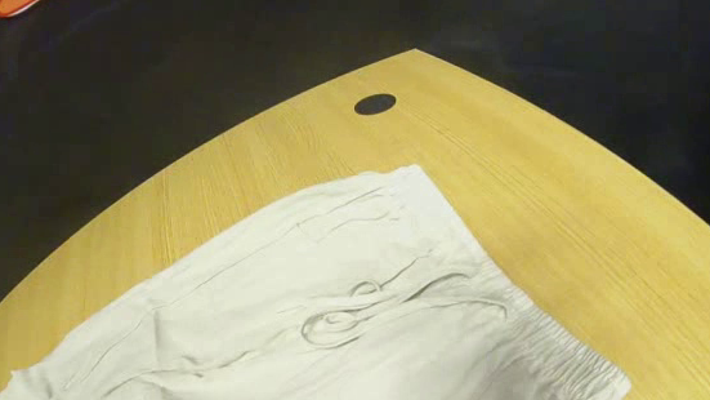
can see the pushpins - no
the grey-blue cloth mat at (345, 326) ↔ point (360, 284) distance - grey-blue cloth mat not found
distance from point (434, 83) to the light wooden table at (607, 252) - 36 centimetres
